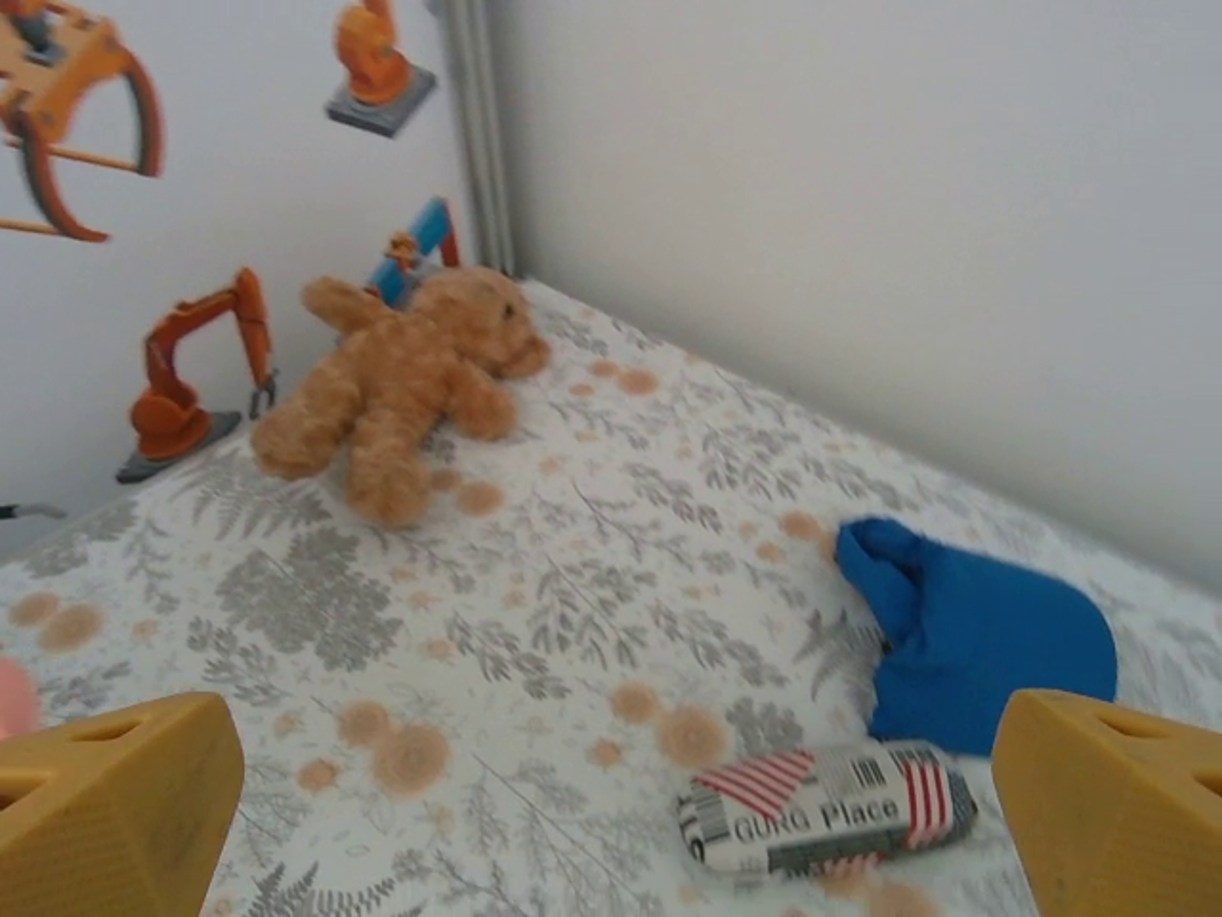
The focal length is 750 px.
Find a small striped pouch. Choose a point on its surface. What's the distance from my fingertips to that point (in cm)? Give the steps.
Where the fingertips would meet: pixel (617, 731), depth ≈ 9.4 cm
Small striped pouch: pixel (821, 805), depth ≈ 40.2 cm
Ahead = object depth − fingertip depth = 40.2 − 9.4 = 30.8 cm
Right of the fingertips ≈ 11.2 cm
Down from the fingertips ≈ 15.3 cm
Total distance = √(ahead² + right² + down²) = √(30.8² + 11.2² + 15.3²) = 36.2 cm
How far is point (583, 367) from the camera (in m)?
0.754
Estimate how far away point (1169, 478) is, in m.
0.542
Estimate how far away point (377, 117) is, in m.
0.733
